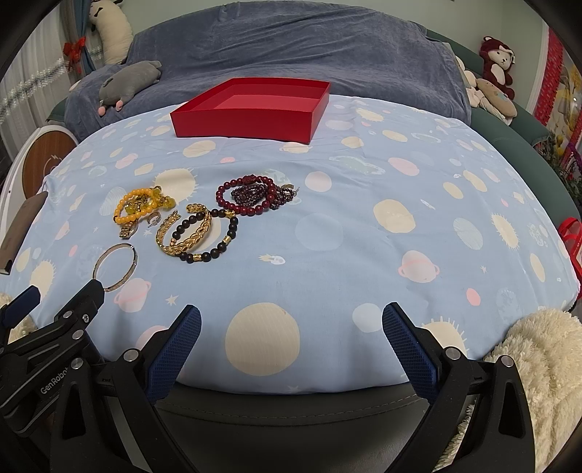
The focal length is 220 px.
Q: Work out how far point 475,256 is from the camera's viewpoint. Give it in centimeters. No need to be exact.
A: The camera is 19 centimeters from point 475,256.
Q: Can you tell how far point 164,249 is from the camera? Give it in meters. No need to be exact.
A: Roughly 0.18 meters from the viewpoint.
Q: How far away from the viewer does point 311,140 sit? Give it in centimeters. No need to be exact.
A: Estimated at 30 centimeters.
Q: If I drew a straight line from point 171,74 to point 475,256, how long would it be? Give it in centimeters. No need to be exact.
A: Just about 164 centimeters.
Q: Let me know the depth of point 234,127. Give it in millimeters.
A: 301 millimeters.
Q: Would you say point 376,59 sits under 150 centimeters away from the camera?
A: yes
